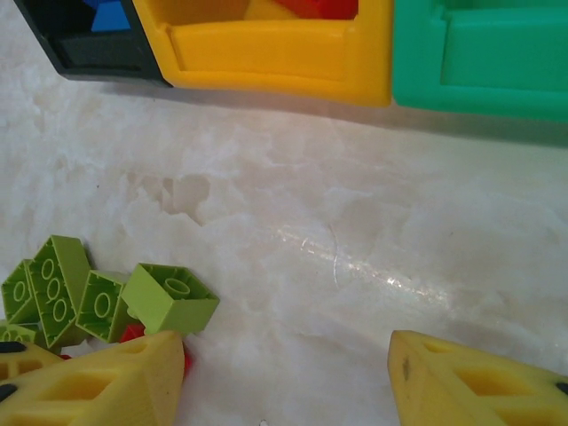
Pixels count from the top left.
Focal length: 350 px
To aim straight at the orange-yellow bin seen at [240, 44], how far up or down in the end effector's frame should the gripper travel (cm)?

Up: 7.4 cm

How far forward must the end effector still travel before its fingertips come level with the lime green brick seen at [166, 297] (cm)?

5.4 cm

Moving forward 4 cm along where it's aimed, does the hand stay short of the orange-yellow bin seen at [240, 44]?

Yes

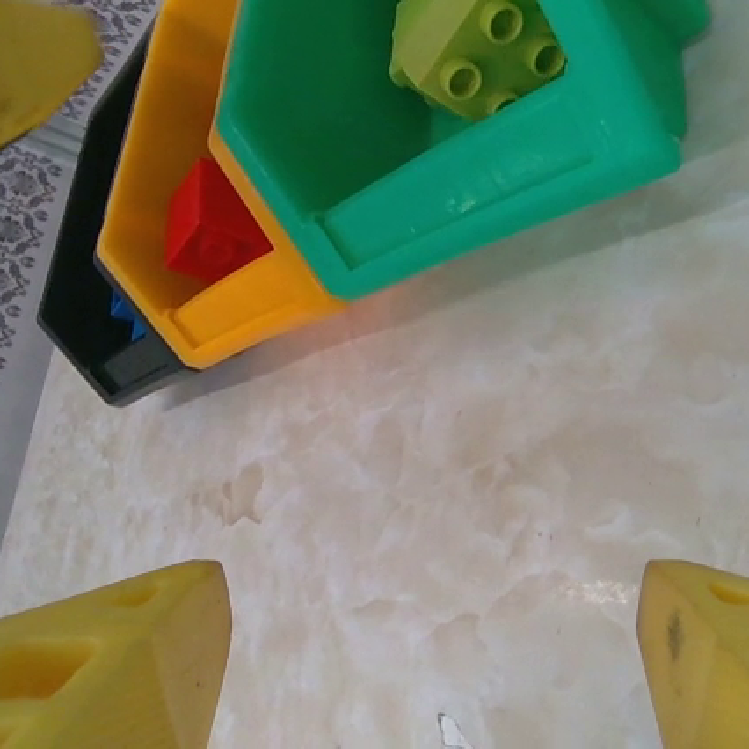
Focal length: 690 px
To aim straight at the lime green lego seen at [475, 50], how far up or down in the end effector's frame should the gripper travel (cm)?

Up: 6.2 cm

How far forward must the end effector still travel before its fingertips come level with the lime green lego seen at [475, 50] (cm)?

11.4 cm

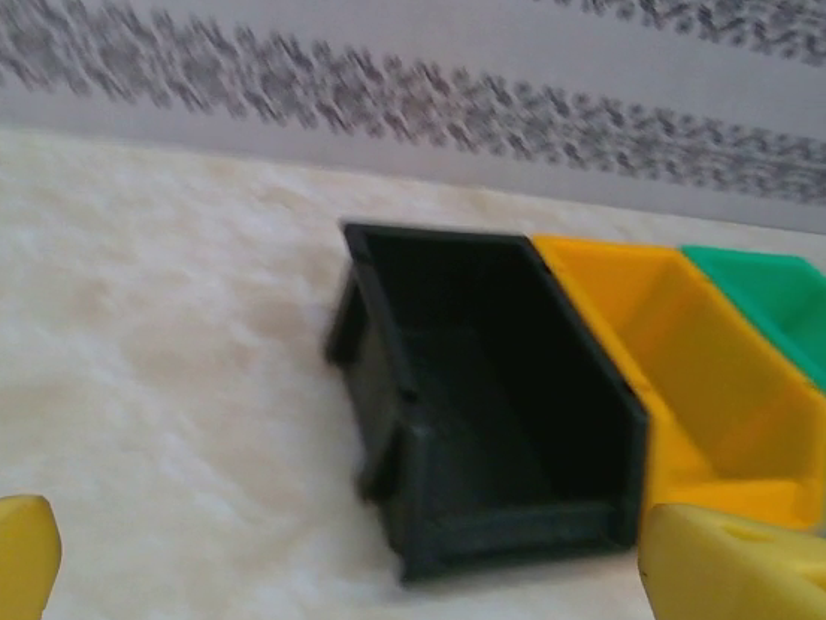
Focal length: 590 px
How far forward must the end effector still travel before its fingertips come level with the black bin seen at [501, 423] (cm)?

21.4 cm

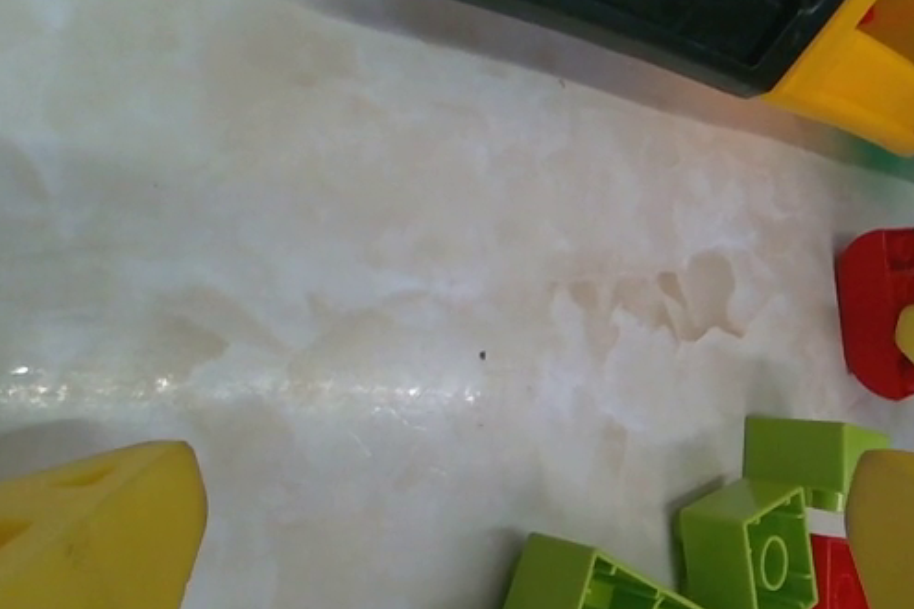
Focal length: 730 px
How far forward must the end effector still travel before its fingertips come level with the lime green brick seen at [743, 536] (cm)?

5.5 cm

